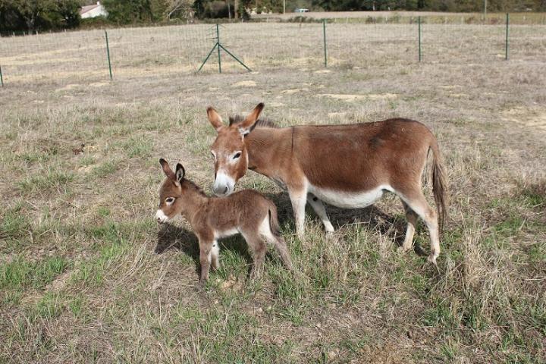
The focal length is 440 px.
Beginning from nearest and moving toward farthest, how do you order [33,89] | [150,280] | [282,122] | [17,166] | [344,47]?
[150,280] < [17,166] < [282,122] < [33,89] < [344,47]

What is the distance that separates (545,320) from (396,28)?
43390mm

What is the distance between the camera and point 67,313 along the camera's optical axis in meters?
4.13

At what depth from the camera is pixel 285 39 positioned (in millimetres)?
37438

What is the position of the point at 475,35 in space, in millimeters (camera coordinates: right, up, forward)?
(15365, 11156, 33531)

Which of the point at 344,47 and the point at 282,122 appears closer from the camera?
the point at 282,122

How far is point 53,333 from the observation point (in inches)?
151

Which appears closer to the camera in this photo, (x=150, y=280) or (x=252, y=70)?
(x=150, y=280)

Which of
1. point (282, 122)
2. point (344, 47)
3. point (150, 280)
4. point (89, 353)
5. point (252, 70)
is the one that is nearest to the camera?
point (89, 353)

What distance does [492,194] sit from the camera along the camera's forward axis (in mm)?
6254

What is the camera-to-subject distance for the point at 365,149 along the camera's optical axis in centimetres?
473

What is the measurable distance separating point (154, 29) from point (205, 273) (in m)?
55.6

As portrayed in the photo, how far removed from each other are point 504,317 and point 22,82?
22.3 meters

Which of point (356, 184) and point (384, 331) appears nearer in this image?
point (384, 331)

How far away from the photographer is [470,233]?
4801mm

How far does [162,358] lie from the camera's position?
11.6 ft

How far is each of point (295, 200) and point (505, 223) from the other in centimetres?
263

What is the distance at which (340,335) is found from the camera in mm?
3789

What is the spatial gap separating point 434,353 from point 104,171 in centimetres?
627

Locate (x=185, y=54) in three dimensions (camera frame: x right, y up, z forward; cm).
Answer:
(-574, 833, 2892)

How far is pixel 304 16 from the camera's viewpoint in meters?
76.2

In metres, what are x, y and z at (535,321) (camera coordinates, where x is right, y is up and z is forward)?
(2.19, -1.16, 3.69)

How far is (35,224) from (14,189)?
1876 millimetres
